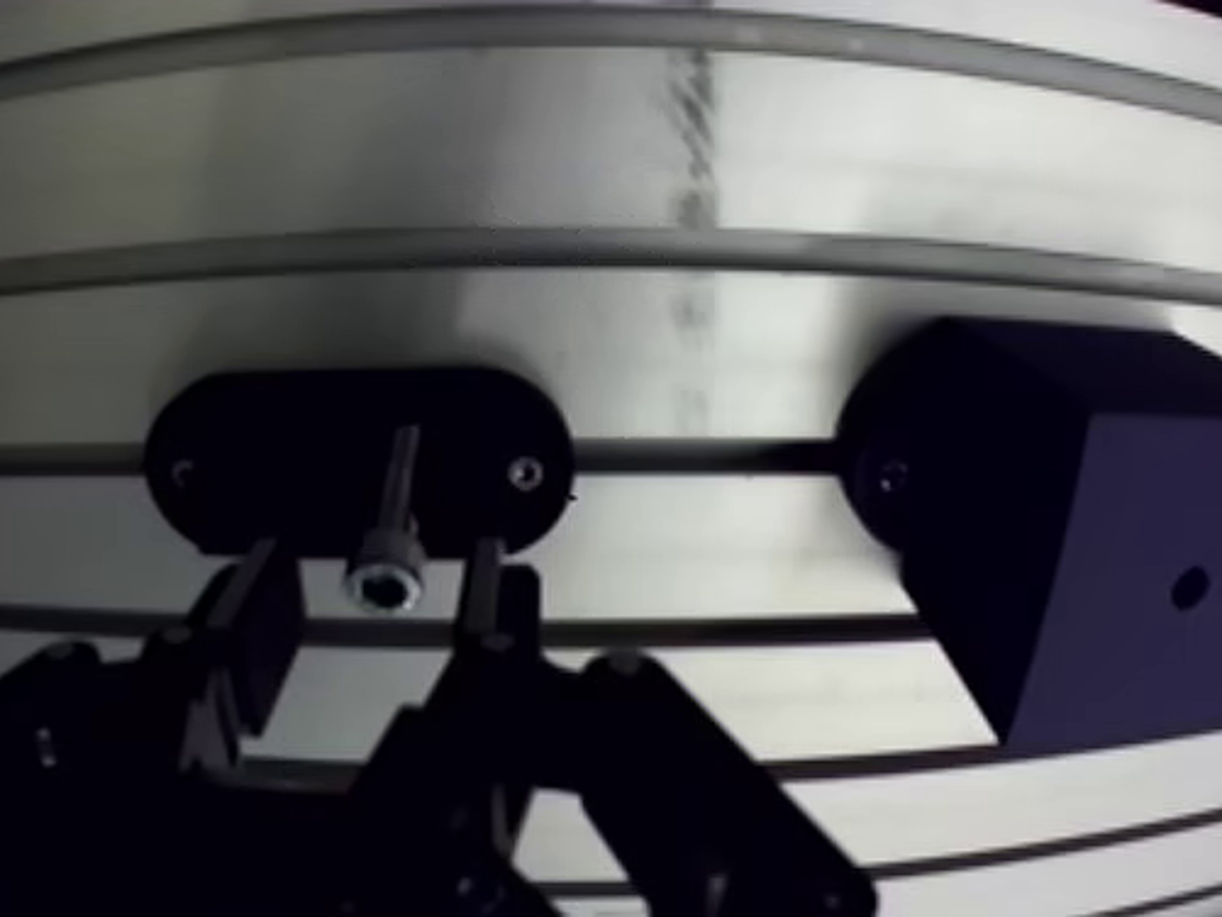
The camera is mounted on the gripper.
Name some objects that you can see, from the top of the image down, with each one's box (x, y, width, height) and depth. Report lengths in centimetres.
black oval plate: [144, 368, 432, 190], 21.1 cm
metal hex socket bolt: [344, 424, 80, 191], 17.7 cm
metal hex socket bolt: [878, 461, 32, 34], 21.4 cm

